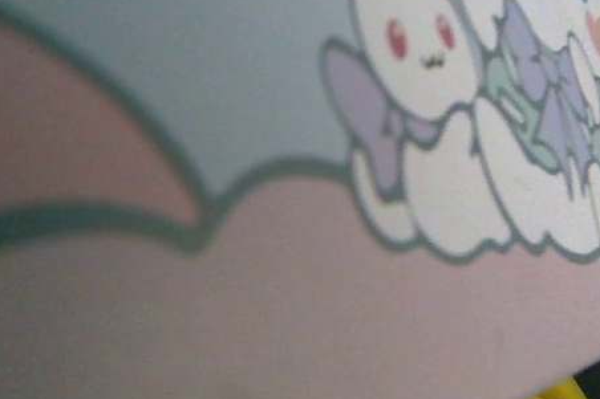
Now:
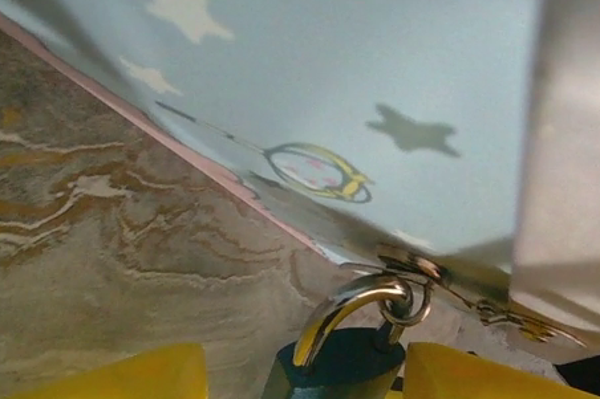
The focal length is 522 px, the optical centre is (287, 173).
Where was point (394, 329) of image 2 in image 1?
on the gripper
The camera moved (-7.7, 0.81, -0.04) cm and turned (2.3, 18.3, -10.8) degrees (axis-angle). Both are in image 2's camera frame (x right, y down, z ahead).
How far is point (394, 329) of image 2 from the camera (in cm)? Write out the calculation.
Match in image 1: it moves with the camera, so can't triangulate
Estimated depth ~ 10.3 cm
